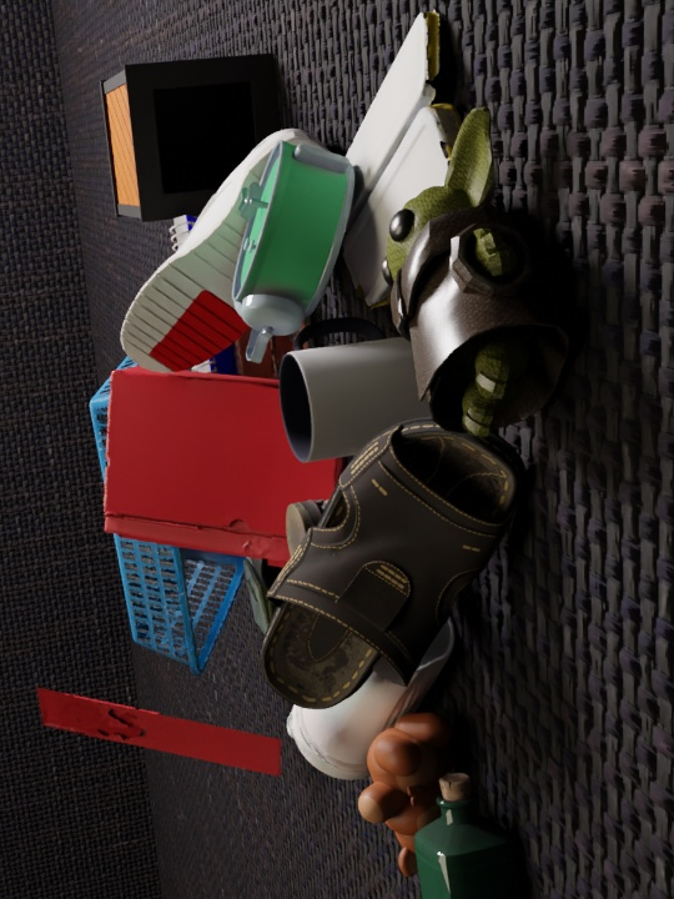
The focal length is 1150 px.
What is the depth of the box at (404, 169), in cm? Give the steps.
Edge pixels: (434, 12), (370, 306)
Physical span across the line of sight ≈ 20.7 cm
Span in pixels = √((434 - 370)² + (306 - 12)²) = 301 px
Distance from the camera = focal length · physical span / span in pixels = 1150 · 20.7 / 301 = 79.1 cm
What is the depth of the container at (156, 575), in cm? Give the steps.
Edge pixels: (110, 379), (163, 655)
Physical span across the line of sight ≈ 32.4 cm
Span in pixels = √((163 - 110)² + (655 - 379)²) = 281 px
Distance from the camera = focal length · physical span / span in pixels = 1150 · 32.4 / 281 = 132.6 cm
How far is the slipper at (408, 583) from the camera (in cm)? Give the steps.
Edge pixels: (473, 435), (292, 704)
Physical span across the line of sight ≈ 20.9 cm
Span in pixels = √((473 - 292)² + (704 - 435)²) = 324 px
Distance from the camera = focal length · physical span / span in pixels = 1150 · 20.9 / 324 = 74.2 cm
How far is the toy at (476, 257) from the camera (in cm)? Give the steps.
Edge pixels: (474, 109), (489, 435)
Physical span across the line of sight ≈ 18.3 cm
Span in pixels = √((489 - 474)² + (435 - 109)²) = 326 px
Distance from the camera = focal length · physical span / span in pixels = 1150 · 18.3 / 326 = 64.6 cm
